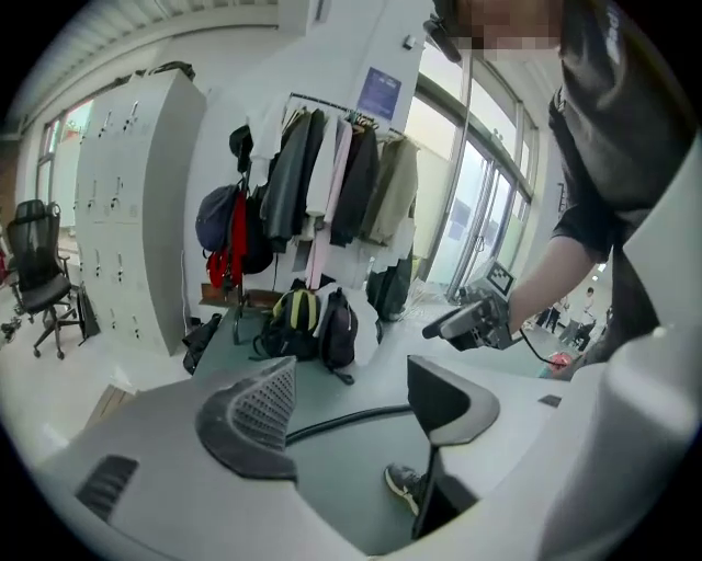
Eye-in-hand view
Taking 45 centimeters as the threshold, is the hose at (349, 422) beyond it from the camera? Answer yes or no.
yes
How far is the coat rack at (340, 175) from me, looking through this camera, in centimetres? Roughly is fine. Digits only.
73
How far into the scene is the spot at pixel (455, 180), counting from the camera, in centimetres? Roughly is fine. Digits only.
167
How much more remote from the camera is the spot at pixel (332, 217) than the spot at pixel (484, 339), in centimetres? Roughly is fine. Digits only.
52
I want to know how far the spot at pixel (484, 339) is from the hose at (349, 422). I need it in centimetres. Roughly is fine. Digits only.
75
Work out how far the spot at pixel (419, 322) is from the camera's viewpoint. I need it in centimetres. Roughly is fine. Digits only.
175
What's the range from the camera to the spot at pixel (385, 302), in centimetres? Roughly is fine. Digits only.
144
